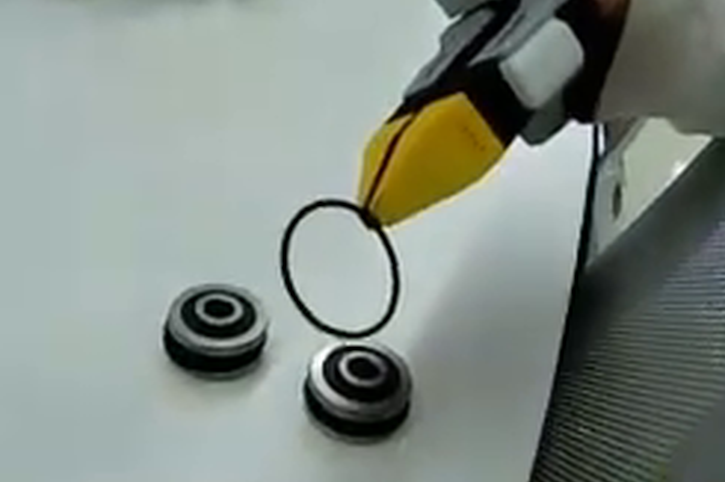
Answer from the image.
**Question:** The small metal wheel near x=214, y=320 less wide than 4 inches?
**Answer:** yes

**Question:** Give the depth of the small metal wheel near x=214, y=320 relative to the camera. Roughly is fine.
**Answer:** 10 inches

